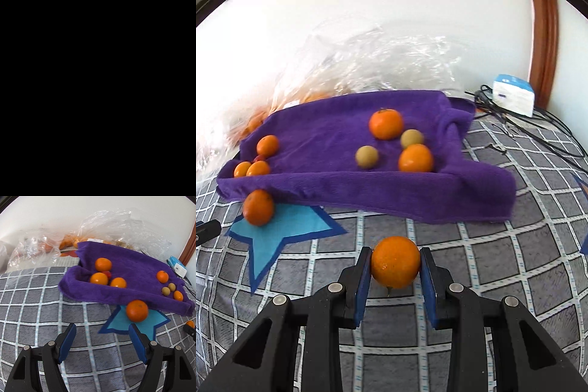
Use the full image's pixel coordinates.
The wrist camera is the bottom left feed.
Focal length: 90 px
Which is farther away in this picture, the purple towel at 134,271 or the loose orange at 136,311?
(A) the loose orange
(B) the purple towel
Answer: (B)
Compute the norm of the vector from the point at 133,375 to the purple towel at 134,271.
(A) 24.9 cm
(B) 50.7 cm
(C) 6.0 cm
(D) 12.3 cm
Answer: (A)
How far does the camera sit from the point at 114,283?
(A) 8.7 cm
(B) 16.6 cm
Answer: (B)
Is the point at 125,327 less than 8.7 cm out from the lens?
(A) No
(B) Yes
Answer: (A)
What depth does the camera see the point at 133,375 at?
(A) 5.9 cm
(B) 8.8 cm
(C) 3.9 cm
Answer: (B)
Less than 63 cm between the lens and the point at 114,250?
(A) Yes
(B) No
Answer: (A)
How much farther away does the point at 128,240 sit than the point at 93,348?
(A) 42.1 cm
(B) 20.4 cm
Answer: (B)
